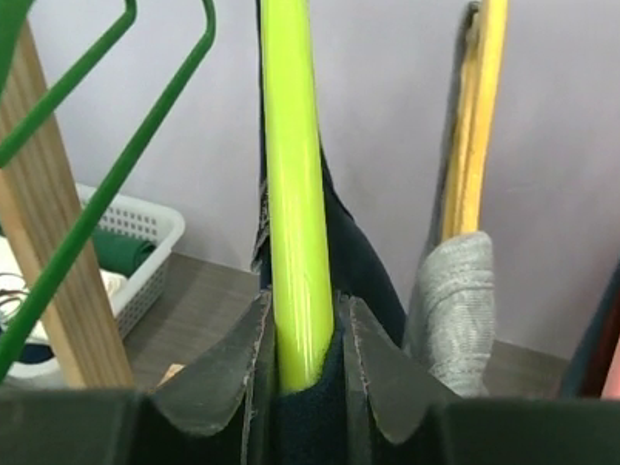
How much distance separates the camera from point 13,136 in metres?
0.305

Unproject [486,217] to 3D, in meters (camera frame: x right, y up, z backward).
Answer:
(0.184, 0.016, -0.623)

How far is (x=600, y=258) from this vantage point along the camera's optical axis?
0.602 m

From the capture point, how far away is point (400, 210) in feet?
2.158

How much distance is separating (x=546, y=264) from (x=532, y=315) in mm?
77

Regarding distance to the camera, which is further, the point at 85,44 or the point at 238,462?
the point at 85,44

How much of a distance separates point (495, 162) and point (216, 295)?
383mm

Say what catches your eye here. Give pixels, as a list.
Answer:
- yellow hanger (485, 102)
- lime hanger (292, 149)

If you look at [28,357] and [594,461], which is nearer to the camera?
[594,461]

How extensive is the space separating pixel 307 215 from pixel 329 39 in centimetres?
47.9

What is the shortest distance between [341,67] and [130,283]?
12.22 inches

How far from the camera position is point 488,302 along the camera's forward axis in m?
0.150

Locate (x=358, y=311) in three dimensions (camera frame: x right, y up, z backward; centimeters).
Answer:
(1.0, -1.7, -12.9)

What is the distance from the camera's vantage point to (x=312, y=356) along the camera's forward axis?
0.114m

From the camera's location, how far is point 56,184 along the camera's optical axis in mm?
345

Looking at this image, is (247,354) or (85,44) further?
(85,44)

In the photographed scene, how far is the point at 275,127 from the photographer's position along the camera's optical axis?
0.436 ft

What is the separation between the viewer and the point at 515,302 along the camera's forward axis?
2.212 feet
